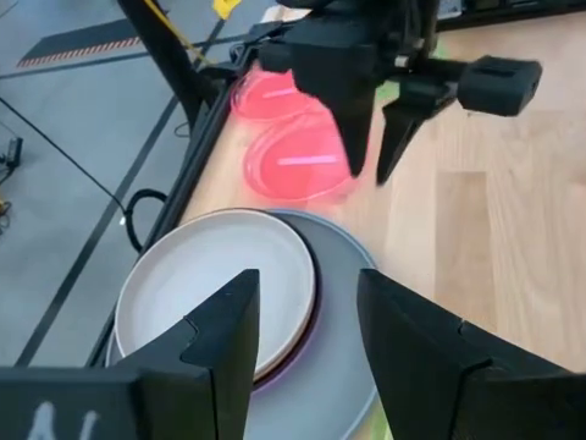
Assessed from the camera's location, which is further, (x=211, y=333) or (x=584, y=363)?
(x=584, y=363)

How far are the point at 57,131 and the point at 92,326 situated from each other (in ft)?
5.485

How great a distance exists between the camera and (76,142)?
246.3 cm

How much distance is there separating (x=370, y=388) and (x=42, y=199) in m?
2.423

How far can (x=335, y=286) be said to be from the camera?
36.9 cm

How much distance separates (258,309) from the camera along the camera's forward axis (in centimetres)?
9.1

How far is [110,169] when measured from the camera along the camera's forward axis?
2188 mm

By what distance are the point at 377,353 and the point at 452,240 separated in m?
0.314

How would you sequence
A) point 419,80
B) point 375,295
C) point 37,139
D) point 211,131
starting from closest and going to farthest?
point 375,295, point 419,80, point 211,131, point 37,139

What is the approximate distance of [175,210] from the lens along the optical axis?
1.596 ft

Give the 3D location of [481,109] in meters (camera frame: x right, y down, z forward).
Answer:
(0.103, -0.061, 0.221)

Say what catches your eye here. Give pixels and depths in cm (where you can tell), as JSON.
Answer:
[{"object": "large grey plate", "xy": [352, 385], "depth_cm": 30.8}, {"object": "pink-red plates", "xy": [302, 159], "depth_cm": 50.2}, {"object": "pale grey plate", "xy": [217, 287]}]

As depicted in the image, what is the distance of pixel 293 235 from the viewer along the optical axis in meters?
0.376

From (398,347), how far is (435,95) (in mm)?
201

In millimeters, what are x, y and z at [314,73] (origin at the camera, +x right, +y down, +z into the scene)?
(11, -79, 216)

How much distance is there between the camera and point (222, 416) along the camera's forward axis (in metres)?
0.062

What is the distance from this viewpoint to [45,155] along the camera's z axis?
247.0 cm

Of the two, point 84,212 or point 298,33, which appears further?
point 84,212
